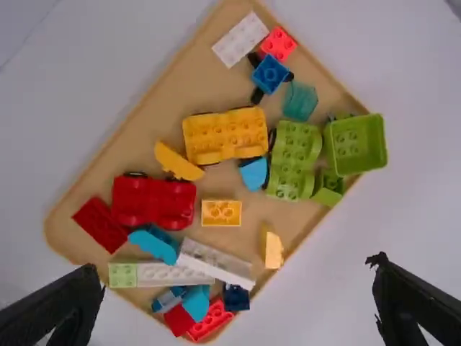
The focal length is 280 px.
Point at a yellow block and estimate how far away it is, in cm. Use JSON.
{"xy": [173, 162], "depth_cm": 31.4}
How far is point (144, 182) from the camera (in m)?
0.320
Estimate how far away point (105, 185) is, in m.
0.341
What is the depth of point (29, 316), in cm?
6.4
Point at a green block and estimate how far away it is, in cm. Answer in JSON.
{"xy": [354, 140], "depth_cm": 33.6}
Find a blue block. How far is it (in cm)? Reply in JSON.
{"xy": [268, 76], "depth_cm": 31.9}
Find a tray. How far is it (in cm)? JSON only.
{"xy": [196, 84], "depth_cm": 33.3}
